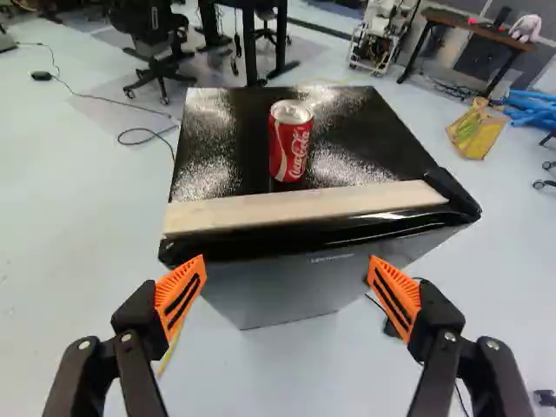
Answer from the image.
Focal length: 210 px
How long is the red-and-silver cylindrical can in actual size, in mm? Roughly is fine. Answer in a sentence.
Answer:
It comes to about 115 mm.
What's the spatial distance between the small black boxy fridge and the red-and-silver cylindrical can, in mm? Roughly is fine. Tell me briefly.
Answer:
Roughly 96 mm.
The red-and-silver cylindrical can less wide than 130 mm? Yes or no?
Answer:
yes
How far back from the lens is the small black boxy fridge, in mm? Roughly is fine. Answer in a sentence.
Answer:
The camera is 299 mm from the small black boxy fridge.
